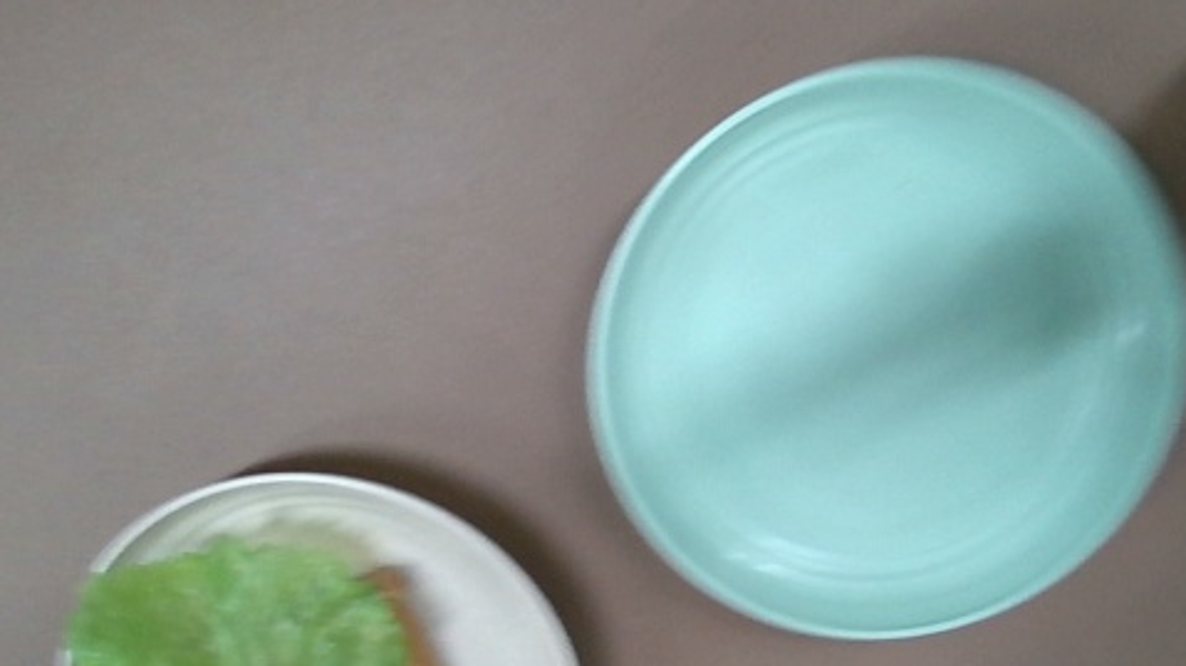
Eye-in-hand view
<question>Give your best guess for how wide the mint-green plate is. Tell me briefly.</question>
<answer>The mint-green plate measures 19.9 centimetres across.</answer>
<question>Give me the depth of the mint-green plate. Tell me briefly.</question>
<answer>Measured from the camera, the mint-green plate is 33.6 centimetres away.</answer>
